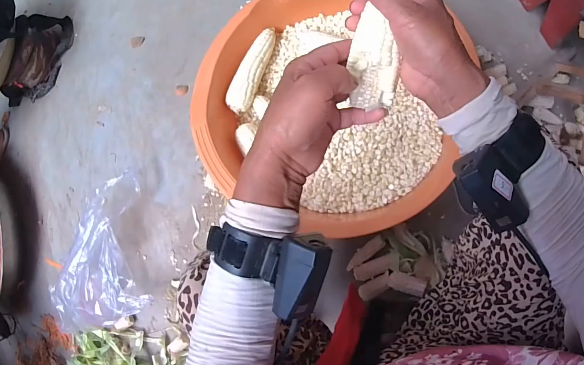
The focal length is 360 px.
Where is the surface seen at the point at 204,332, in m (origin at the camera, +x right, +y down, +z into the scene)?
(-0.075, 0.126, 0.274)

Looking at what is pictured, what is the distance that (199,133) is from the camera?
0.599 meters

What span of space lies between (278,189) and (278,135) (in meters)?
0.042

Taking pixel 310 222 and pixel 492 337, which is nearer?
pixel 492 337

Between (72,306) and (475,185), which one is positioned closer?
(475,185)

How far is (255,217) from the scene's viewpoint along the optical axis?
26.8 centimetres

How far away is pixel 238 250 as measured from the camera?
10.51 inches

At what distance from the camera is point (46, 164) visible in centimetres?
95.2

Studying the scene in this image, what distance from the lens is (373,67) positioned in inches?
11.21

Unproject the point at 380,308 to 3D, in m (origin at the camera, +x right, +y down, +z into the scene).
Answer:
(0.166, 0.248, 0.651)

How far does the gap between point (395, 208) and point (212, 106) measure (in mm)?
373

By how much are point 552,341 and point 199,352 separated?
0.385m

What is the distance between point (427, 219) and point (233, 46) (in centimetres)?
52.6

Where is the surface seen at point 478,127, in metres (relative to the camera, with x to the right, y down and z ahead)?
(0.141, -0.040, 0.242)

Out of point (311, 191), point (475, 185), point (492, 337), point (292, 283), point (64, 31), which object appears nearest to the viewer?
point (475, 185)

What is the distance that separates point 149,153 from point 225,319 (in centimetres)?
68.8

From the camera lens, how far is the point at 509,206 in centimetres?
22.3

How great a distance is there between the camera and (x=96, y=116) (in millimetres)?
916

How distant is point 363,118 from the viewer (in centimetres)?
32.1

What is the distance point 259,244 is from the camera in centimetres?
27.1

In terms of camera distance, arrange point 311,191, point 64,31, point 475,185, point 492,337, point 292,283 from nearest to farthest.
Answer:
point 475,185 < point 292,283 < point 492,337 < point 311,191 < point 64,31

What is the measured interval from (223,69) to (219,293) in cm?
48.6

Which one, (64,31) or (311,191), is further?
(64,31)
